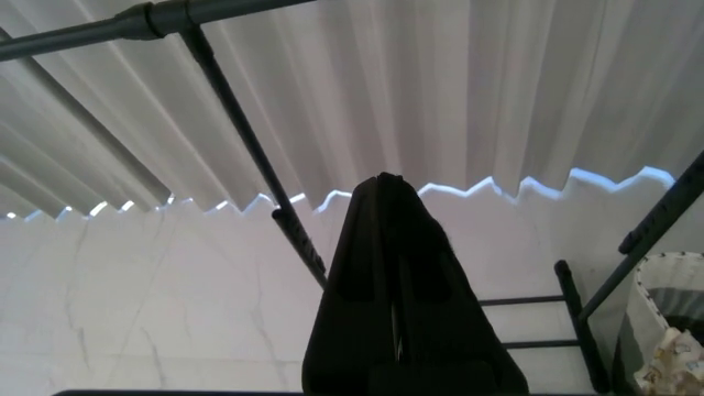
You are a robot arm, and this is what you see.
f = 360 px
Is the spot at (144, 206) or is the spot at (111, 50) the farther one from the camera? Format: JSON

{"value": "spot at (144, 206)"}

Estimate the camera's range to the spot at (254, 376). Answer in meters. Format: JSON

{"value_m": 1.22}

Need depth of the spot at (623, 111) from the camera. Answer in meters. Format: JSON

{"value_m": 1.13}

